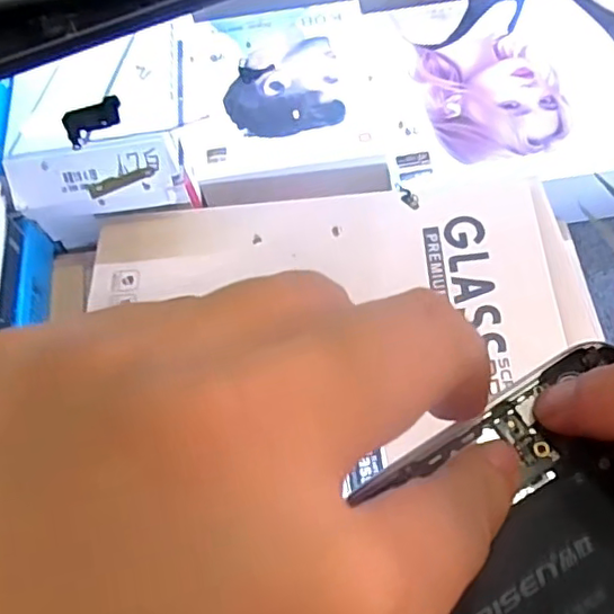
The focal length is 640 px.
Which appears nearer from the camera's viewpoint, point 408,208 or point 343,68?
point 408,208

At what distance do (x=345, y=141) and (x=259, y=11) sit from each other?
163mm

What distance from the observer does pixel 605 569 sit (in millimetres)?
115

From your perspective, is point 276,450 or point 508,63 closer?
point 276,450

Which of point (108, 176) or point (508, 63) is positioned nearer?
point (108, 176)

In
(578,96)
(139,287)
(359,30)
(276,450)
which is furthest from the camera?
(359,30)

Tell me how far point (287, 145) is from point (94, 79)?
0.135 metres

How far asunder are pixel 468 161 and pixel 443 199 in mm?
61

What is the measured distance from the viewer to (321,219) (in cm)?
42.6

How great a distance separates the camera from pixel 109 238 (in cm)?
43.4

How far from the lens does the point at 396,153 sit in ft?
1.578

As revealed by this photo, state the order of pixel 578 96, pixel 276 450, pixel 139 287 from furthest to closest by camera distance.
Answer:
pixel 578 96, pixel 139 287, pixel 276 450

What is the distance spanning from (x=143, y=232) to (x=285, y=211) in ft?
0.300

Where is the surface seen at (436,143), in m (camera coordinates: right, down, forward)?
(0.099, -0.119, 0.484)

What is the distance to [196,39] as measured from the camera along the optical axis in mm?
553

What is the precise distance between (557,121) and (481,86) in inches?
2.62

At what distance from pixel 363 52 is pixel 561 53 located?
6.17 inches

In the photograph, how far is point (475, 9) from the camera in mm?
555

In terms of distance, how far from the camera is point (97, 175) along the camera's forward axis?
0.427 m

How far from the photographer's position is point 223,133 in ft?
1.634

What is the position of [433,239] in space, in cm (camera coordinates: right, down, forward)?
(8.1, -4.1, 40.1)

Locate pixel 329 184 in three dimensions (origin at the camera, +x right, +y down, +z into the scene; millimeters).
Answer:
(19, -87, 481)

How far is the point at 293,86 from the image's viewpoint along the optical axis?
1.678ft
